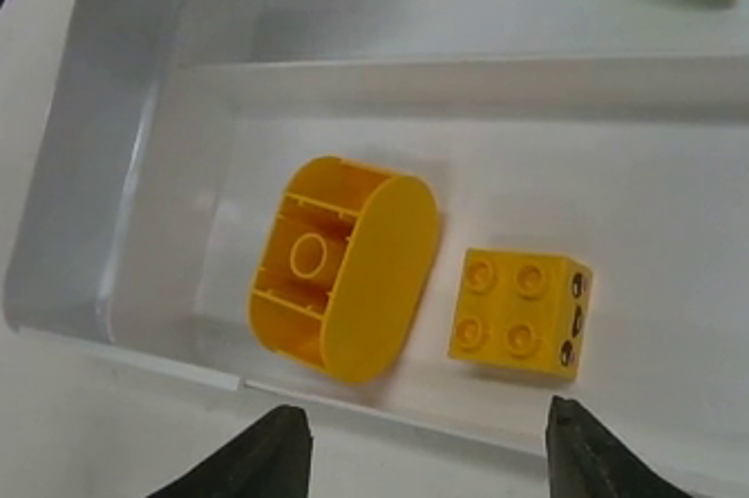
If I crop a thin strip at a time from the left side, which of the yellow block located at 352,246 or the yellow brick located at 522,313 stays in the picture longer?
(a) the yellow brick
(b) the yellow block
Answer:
a
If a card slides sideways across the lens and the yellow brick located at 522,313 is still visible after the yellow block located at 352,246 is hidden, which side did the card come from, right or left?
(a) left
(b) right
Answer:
a
